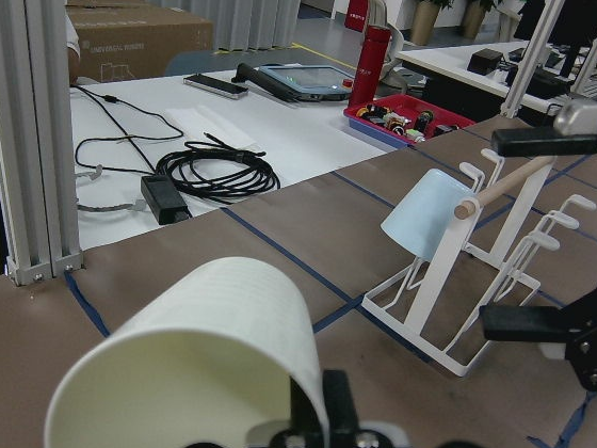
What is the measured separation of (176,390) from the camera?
183 millimetres

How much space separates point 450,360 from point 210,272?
40.0 cm

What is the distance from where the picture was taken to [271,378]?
0.192 meters

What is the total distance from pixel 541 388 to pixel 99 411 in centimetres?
49.4

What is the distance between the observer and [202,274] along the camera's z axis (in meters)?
0.177

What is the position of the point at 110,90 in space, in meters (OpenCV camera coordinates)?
(-0.452, -0.322, 1.178)

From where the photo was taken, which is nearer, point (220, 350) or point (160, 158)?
point (220, 350)

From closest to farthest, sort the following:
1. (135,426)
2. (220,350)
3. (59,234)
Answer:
(135,426) → (220,350) → (59,234)

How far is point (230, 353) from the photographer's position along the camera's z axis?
202 millimetres

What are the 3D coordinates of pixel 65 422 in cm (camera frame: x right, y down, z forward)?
(-6.6, 5.7, 13.9)

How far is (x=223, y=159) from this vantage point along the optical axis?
97.4 cm

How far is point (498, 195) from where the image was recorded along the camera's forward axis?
0.481 meters

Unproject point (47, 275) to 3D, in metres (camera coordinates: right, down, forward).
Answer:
(-0.256, 0.053, 0.498)

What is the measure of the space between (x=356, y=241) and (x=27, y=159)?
1.368ft

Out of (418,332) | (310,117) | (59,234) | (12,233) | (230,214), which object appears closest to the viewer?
(12,233)

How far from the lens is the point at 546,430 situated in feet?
1.554

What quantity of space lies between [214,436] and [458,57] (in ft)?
7.637

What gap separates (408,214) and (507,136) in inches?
11.74

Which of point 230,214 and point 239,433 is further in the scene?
point 230,214

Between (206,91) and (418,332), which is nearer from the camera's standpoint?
(418,332)

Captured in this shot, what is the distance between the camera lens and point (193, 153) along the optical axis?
0.950 metres

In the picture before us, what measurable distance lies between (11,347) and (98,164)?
50.6cm

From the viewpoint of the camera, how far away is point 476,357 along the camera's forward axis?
1.727 ft
